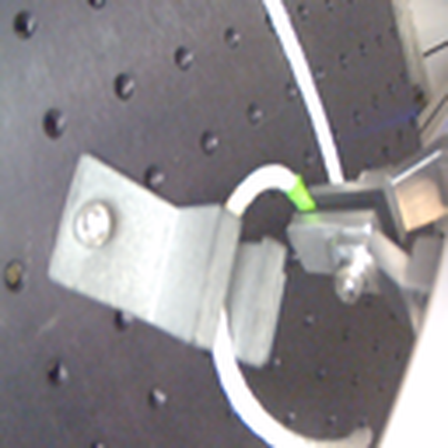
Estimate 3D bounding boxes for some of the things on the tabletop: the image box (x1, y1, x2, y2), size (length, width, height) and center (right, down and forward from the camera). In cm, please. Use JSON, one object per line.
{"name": "metal bracket", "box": [49, 154, 287, 368], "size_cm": [6.0, 2.9, 2.9], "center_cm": [-1.6, 0.9, 10.5]}

